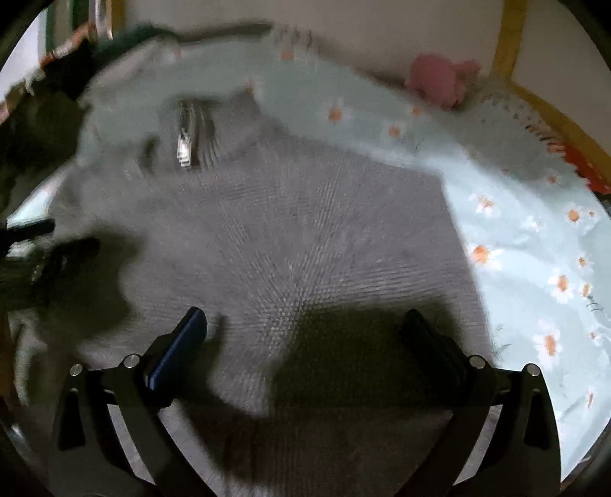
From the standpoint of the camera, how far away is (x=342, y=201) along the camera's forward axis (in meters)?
0.16

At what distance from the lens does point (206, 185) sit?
161mm

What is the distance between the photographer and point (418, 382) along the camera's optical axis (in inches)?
3.62

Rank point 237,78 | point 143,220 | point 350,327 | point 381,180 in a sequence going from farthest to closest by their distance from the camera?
point 237,78
point 381,180
point 143,220
point 350,327

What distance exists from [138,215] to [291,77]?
0.33 metres

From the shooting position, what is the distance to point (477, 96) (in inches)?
17.65

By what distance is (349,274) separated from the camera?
12.8 cm

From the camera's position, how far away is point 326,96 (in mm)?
300

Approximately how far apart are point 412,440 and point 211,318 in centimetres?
11.2

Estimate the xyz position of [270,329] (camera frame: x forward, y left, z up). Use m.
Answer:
(0.108, 0.016, -0.037)

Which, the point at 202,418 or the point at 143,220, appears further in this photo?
the point at 143,220

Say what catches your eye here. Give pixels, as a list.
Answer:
- daisy sheet (535, 237)

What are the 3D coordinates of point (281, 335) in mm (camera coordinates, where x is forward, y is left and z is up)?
(106, 11, -40)

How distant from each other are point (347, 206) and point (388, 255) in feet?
0.15

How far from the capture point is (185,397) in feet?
0.27

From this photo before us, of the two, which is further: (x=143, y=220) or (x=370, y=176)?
(x=370, y=176)

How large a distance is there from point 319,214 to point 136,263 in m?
0.12

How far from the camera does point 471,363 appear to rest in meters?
0.06
